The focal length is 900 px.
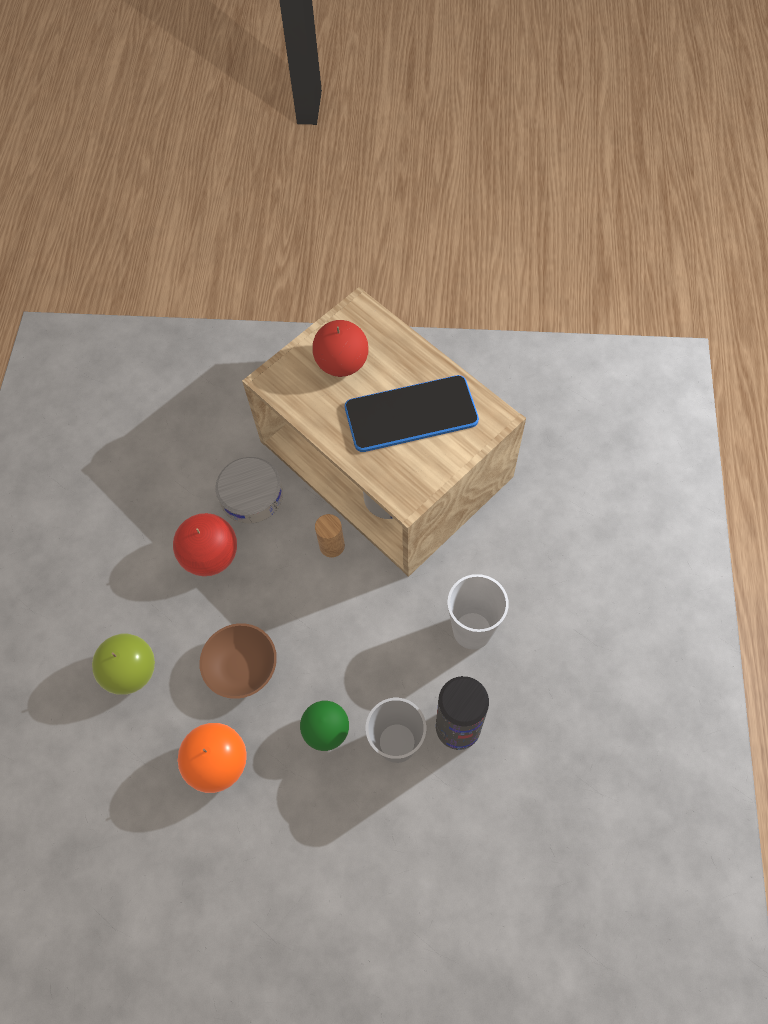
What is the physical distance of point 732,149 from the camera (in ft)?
8.20

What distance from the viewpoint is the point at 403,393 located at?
1.07 meters

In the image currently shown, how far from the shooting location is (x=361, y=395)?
108.5 cm

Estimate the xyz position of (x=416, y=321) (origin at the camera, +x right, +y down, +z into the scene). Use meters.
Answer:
(0.082, -0.483, 2.276)

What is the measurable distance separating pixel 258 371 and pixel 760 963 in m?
0.86

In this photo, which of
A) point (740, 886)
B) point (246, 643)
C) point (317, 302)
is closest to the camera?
point (740, 886)

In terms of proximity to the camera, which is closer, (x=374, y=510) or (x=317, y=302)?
(x=374, y=510)

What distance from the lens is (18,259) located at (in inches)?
94.57

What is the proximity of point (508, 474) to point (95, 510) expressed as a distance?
549 millimetres

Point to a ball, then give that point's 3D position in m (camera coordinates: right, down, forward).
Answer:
(324, 725), at (-0.067, 0.239, 1.007)

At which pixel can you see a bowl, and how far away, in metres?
(238,661), 1.096 metres

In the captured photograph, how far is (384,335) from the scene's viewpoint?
3.681ft

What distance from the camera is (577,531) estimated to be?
116.2 cm

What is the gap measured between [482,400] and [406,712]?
0.38 meters

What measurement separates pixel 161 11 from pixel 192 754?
8.677 feet

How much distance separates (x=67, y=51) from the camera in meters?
2.75

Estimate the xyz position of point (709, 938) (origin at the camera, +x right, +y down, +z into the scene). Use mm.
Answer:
(346, 453, 954)

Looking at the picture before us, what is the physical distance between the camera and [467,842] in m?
1.00

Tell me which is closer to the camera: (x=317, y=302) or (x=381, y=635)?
(x=381, y=635)
